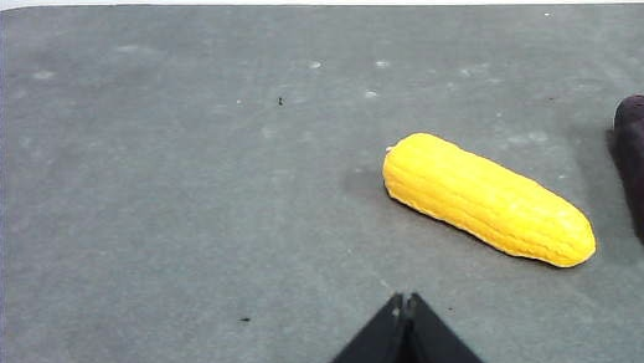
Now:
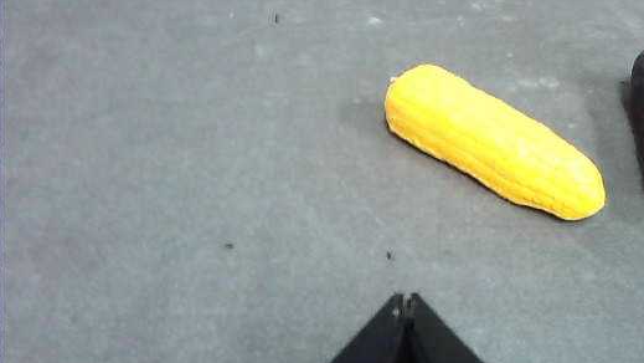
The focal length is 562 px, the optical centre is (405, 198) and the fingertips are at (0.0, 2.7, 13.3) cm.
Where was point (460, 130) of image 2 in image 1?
[455, 191]
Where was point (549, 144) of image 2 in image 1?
[536, 197]
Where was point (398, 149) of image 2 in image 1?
[399, 213]
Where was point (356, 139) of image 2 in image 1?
[359, 207]
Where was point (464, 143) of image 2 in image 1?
[459, 203]
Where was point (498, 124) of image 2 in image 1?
[488, 183]
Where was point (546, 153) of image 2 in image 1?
[535, 206]
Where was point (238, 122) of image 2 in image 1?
[249, 201]
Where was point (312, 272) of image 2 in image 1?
[323, 338]
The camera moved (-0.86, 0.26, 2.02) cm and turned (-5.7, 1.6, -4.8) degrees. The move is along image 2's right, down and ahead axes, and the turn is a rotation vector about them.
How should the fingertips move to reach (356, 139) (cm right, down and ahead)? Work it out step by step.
In image 1: (359, 207)
Lens distortion: small
Corrected for the turn = (359, 207) rotated by (5.7, -1.6, 4.8) degrees = (345, 146)
Parallax in x = 345 - 356 = -11 px
Pixels from centre = 345 - 405 = -60 px
Depth = (focal length · move right - pixels from centre · move ahead) / parallax = (562 · (-0.86) - (-60) · 2.02) / (-11) = (-483.32 - (-121.2)) / (-11) = -362.12 / (-11) = 32.9 cm
Right of the camera = (x - centre x) · depth / focal length = (356 - 405) · 32.9 / 562 = -2.9 cm
Down from the camera = (y - centre y) · depth / focal length = (139 - 198) · 32.9 / 562 = -3.5 cm
Offset = (right, down, depth) - fingertips = (-2.9, -3.5, 32.9) - (0.0, 2.7, 13.3) = (-2.9, -6.2, 19.6) cm
Is that point where the fingertips would close? no
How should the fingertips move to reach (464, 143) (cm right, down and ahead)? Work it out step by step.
In image 1: (459, 203)
Lens distortion: small
Corrected for the turn = (459, 203) rotated by (5.7, -1.6, 4.8) degrees = (445, 151)
Parallax in x = 445 - 464 = -19 px
Pixels from centre = 445 - 405 = 40 px
Depth = (focal length · move right - pixels from centre · move ahead) / parallax = (562 · (-0.86) - 40 · 2.02) / (-19) = (-483.32 - 80.8) / (-19) = -564.12 / (-19) = 29.7 cm
Right of the camera = (x - centre x) · depth / focal length = (464 - 405) · 29.7 / 562 = 3.1 cm
Down from the camera = (y - centre y) · depth / focal length = (143 - 198) · 29.7 / 562 = -2.9 cm
Offset = (right, down, depth) - fingertips = (3.1, -2.9, 29.7) - (0.0, 2.7, 13.3) = (3.1, -5.6, 16.4) cm
Is that point where the fingertips would close? no
